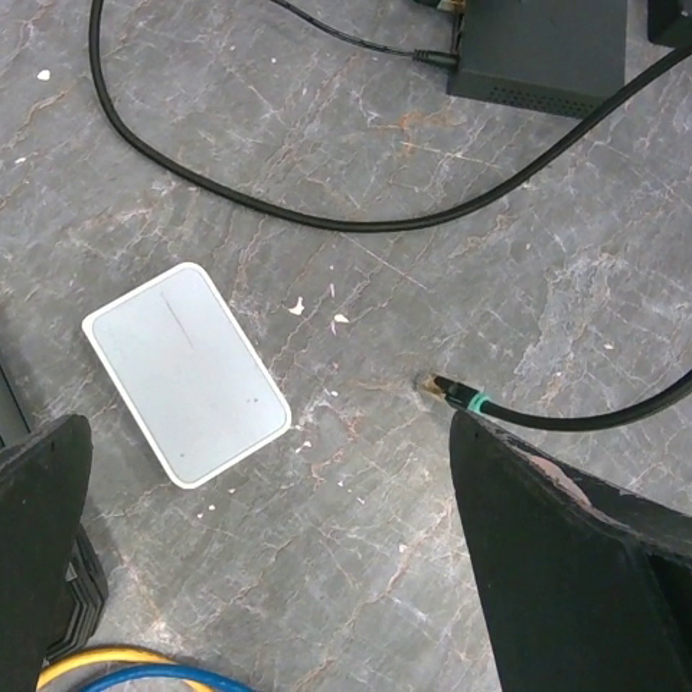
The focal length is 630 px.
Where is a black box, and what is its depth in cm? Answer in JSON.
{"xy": [538, 49], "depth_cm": 36.8}
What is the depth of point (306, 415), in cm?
34.2
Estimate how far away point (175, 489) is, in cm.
33.0
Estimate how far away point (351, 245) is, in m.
0.362
